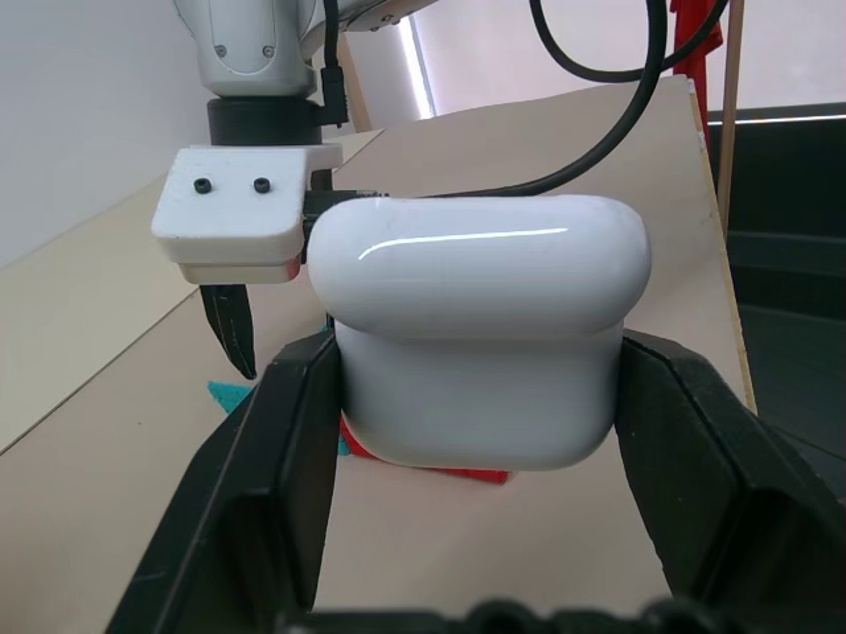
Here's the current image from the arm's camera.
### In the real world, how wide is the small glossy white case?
4.8 centimetres.

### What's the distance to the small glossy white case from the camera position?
7.4 centimetres.

